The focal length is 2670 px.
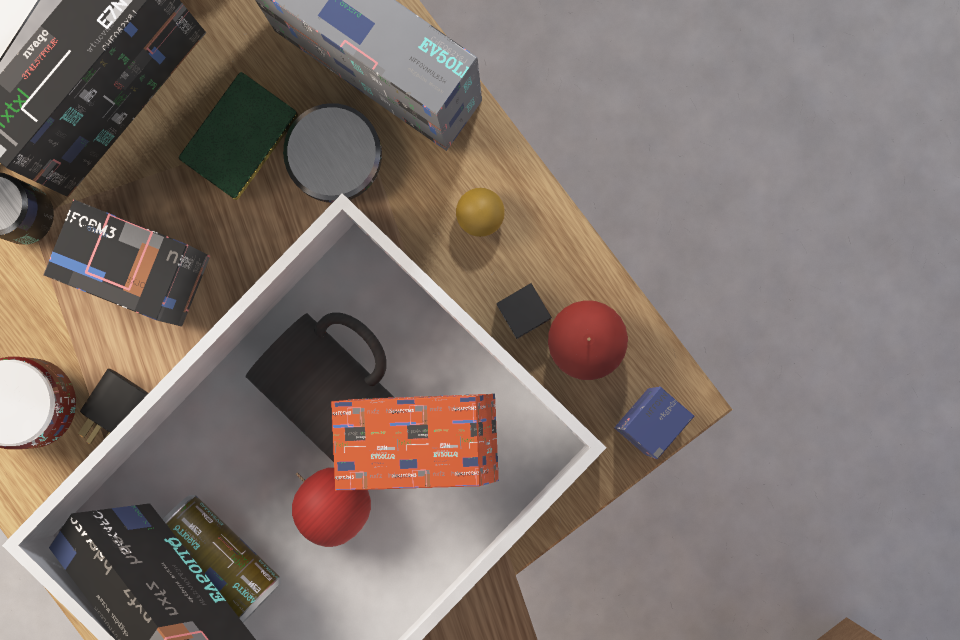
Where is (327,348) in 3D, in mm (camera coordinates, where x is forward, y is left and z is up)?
(2285, 131, -24)

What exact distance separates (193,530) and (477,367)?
287 millimetres

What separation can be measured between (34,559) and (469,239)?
475 millimetres

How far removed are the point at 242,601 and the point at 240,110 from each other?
0.427 m

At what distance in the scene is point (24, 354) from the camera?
2355 mm

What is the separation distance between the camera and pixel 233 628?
86.56 inches

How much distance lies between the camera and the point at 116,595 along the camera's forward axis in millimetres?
2169

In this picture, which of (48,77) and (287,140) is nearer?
(48,77)

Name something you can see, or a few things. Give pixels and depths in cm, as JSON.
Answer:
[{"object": "sponge", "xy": [238, 136], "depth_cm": 233.2}]

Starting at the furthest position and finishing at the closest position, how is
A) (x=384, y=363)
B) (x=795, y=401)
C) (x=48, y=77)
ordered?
(x=795, y=401), (x=384, y=363), (x=48, y=77)

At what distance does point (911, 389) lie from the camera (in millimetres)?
3158

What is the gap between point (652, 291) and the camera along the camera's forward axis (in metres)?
3.165

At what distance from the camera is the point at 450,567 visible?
2.340m

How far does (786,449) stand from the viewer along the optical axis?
3.157m

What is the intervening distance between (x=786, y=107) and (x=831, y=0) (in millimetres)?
139

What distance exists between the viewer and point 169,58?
2.304m

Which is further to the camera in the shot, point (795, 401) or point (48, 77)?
point (795, 401)

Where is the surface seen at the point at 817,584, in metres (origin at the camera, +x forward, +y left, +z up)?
(3.152, -0.399, -0.312)
